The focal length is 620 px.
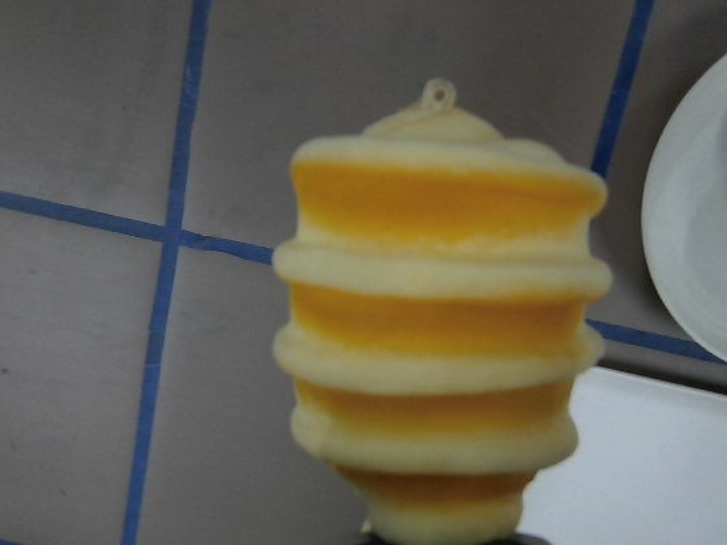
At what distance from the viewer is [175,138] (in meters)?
0.362

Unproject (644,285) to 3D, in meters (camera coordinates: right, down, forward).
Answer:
(0.167, 0.008, 0.364)

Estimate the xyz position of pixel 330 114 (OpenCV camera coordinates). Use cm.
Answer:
(-1.8, -9.0, 35.5)

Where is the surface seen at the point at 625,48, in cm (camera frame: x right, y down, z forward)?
(14.4, -12.4, 33.9)

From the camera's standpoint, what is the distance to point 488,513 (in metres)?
0.115

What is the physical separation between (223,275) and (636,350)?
255 millimetres

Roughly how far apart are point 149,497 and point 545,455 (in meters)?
0.364

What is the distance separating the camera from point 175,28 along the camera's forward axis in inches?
13.79

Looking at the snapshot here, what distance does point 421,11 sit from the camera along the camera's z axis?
341mm

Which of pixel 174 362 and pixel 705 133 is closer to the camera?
pixel 705 133

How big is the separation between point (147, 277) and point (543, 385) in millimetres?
315

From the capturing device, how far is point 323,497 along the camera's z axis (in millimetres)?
403

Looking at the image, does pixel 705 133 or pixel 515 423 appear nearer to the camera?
pixel 515 423

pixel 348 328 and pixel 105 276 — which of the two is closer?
pixel 348 328

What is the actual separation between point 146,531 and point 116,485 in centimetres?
3.8

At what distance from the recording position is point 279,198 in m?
0.366

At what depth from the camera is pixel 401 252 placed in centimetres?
10.7

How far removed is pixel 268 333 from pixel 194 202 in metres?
0.091

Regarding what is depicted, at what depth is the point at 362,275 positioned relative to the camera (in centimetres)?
10.5

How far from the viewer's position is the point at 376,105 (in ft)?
1.156

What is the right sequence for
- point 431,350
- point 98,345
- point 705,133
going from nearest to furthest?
point 431,350 → point 705,133 → point 98,345

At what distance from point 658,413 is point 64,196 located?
38.5cm

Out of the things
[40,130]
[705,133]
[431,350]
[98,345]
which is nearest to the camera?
[431,350]
